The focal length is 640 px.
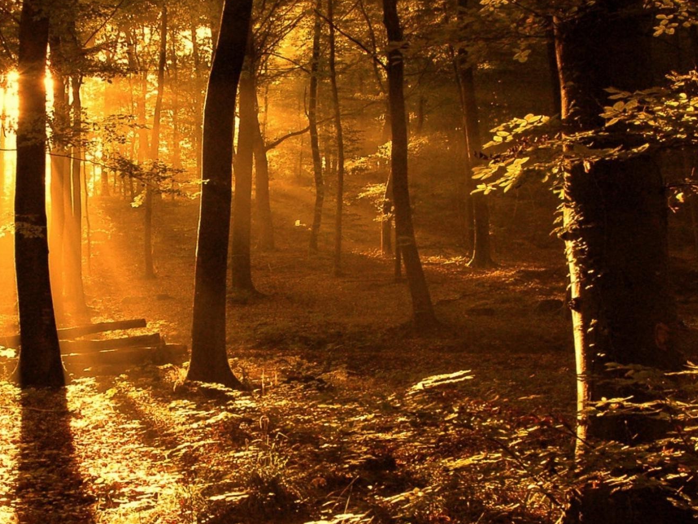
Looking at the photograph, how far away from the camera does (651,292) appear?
431cm

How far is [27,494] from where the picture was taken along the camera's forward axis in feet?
21.3

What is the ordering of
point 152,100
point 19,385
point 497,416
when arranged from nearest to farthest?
point 497,416 < point 19,385 < point 152,100

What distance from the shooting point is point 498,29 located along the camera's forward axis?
4.64 meters

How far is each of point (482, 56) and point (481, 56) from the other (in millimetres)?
26

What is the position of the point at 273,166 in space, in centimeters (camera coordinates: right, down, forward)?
(-511, -648, 4369)

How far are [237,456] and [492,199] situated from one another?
93.8 feet

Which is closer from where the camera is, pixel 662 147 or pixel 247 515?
pixel 662 147

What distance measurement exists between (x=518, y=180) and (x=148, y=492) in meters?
4.57

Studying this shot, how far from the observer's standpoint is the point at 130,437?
837 centimetres

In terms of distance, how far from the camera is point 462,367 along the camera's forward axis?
12.7 m

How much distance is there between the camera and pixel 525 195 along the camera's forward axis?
33092mm

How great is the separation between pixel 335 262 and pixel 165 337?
1030cm

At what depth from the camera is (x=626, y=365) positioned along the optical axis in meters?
3.66

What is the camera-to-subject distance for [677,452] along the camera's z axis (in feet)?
11.7

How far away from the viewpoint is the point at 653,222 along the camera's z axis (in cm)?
437

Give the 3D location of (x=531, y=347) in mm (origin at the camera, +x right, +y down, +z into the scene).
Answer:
(3974, 1873, 14140)

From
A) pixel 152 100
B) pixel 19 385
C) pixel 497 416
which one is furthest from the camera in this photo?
pixel 152 100

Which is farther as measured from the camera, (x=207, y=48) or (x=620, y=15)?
(x=207, y=48)

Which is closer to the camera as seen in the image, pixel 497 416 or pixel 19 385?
pixel 497 416

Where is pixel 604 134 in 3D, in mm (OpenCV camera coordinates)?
(1505, -750, 3832)

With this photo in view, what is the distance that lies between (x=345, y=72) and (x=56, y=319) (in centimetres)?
1396

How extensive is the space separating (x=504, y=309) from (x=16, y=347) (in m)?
12.7
